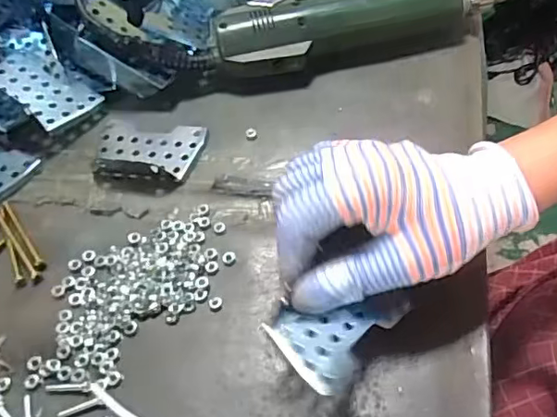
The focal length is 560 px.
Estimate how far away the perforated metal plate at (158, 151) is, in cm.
36.1
